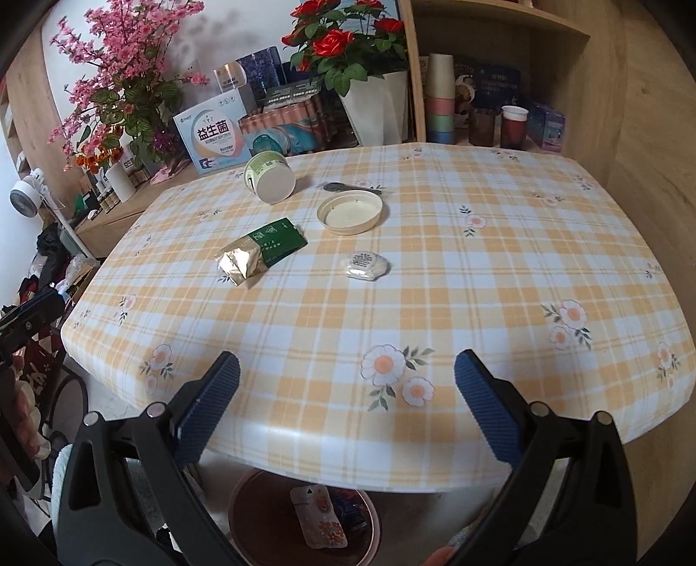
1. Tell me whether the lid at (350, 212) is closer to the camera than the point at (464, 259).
no
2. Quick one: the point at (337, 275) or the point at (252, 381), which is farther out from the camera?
the point at (337, 275)
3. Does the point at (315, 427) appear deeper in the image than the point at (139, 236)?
no
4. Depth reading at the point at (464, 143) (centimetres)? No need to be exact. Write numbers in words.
fifty-six centimetres
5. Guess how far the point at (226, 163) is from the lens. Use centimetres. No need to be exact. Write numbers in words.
seventy-two centimetres
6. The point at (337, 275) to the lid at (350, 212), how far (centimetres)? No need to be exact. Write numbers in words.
twelve centimetres
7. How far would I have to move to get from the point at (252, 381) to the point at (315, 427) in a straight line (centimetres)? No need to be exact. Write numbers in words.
eight centimetres
